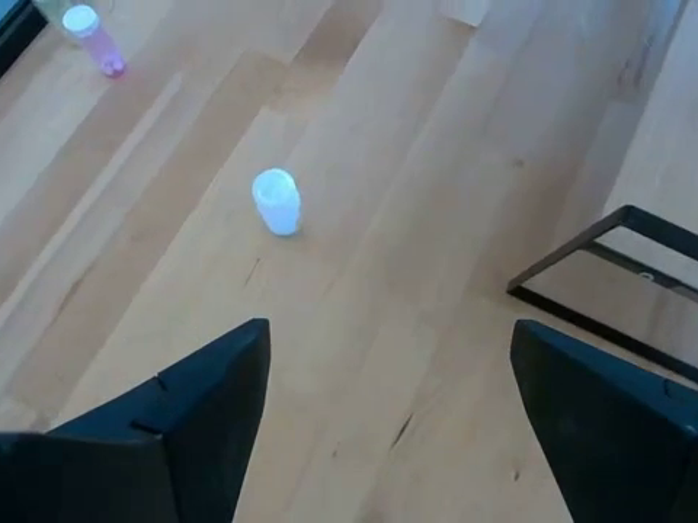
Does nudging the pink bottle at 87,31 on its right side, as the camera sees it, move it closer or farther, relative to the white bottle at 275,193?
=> Farther
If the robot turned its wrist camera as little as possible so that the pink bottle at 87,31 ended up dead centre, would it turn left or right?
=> Left
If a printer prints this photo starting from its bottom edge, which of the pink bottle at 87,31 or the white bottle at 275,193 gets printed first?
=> The white bottle
